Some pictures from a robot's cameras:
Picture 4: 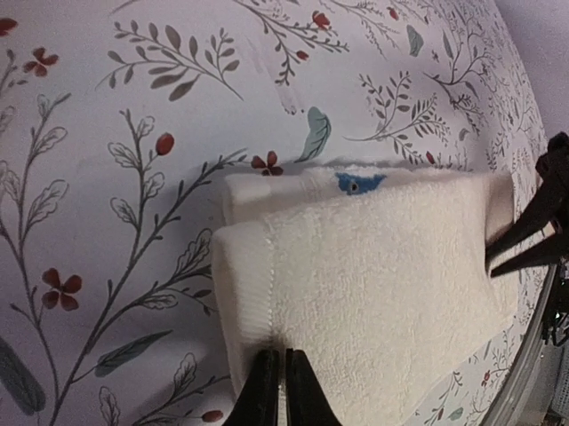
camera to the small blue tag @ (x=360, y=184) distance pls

5.1 in

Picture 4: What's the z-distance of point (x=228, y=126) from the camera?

4.1 in

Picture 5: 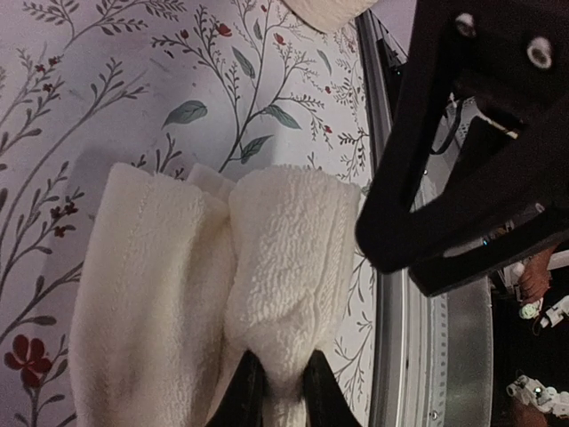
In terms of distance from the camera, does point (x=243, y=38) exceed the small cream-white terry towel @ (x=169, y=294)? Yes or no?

Yes

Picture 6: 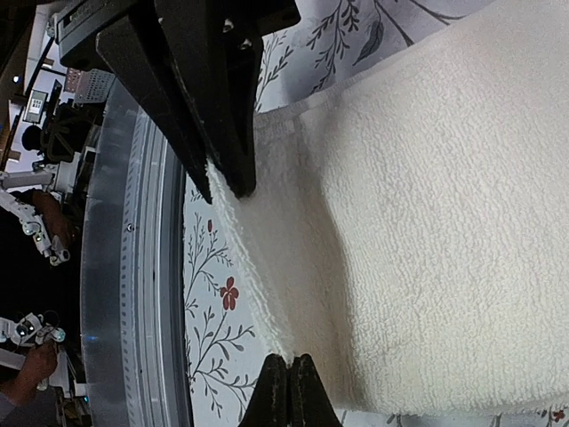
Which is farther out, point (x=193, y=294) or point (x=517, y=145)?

Point (x=193, y=294)

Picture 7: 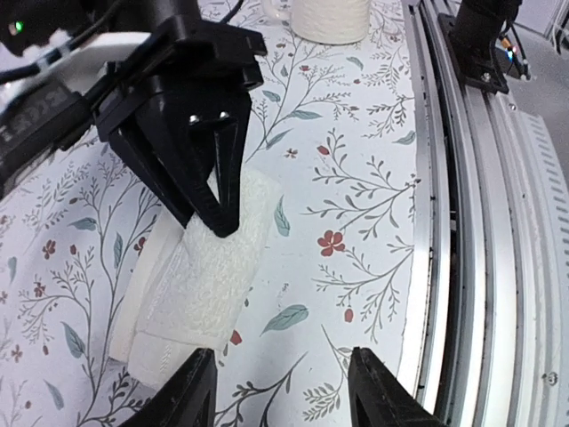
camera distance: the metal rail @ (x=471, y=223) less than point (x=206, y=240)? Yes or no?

No

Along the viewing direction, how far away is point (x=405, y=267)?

7.3 in

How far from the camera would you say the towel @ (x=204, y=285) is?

5.6 in

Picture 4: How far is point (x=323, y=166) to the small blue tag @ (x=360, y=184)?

0.8 in

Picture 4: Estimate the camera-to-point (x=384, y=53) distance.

6.2 in

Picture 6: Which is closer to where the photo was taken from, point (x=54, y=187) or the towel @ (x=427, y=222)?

The towel @ (x=427, y=222)

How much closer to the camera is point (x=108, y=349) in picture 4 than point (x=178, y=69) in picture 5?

2.0 in

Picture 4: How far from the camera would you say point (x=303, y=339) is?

4.0 in

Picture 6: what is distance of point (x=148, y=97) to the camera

3.6 in

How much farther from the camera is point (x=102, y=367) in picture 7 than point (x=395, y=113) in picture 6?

2.1 in

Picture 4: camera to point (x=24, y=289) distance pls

2.6 in

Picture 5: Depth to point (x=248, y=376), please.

2.7 in

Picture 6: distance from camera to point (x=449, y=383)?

2.8 in

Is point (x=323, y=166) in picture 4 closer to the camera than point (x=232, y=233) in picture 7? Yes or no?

Yes

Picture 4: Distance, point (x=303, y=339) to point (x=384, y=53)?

6.3 in

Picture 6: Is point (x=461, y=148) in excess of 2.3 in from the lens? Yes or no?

Yes

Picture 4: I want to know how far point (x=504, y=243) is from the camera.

6.6 in

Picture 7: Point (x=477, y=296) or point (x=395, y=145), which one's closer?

Point (x=477, y=296)

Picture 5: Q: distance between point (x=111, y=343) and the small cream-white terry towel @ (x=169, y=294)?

0.8 in

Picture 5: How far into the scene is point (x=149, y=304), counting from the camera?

2.8 in

